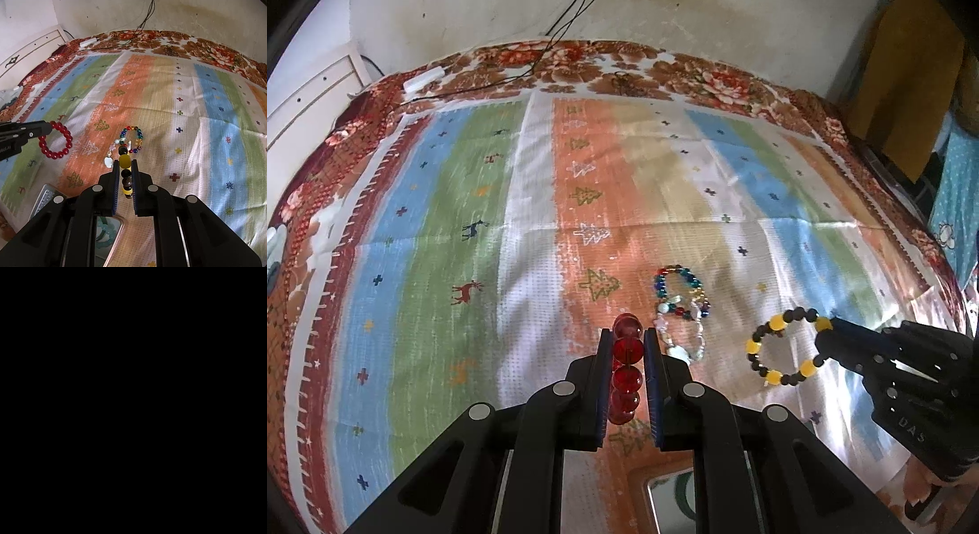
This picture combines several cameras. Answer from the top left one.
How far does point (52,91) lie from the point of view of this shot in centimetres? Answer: 43.7 centimetres or so.
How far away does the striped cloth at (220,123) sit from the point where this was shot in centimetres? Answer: It's roughly 28.7 centimetres from the lens.
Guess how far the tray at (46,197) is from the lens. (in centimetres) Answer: The tray at (46,197) sits about 15.5 centimetres away.
